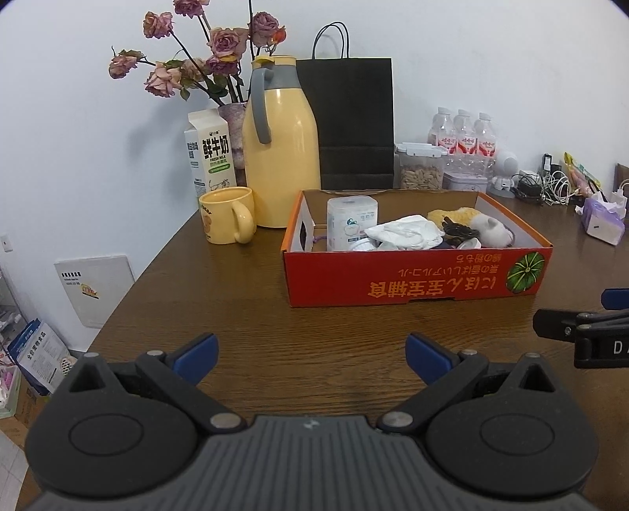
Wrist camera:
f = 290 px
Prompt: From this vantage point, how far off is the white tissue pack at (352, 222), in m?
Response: ~0.369 meters

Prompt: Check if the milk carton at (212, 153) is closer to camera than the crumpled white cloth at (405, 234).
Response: no

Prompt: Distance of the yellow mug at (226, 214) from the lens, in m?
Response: ~0.461 meters

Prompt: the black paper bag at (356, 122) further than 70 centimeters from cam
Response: no

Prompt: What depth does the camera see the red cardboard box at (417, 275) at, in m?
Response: ~0.295 meters

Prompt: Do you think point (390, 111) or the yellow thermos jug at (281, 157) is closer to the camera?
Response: the yellow thermos jug at (281, 157)

